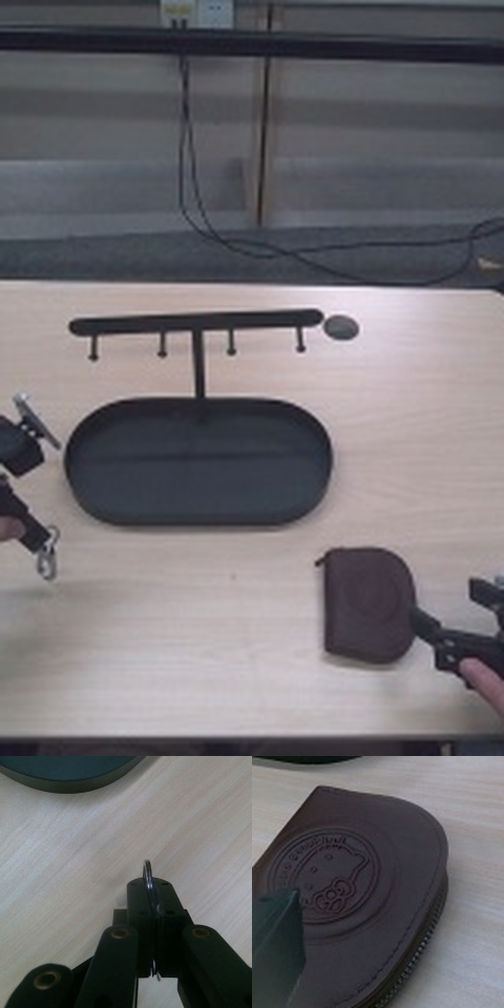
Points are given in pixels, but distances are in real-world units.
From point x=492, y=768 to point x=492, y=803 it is 29 millimeters.
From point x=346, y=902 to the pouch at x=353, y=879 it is 11 millimeters.
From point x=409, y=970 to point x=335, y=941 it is 32 millimeters.
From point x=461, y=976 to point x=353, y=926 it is 49 millimeters.
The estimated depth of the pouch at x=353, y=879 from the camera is 153 millimeters.
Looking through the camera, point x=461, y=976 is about 148 millimeters away.
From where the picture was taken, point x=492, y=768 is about 212 millimeters away.
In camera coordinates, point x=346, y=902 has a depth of 148 millimeters.
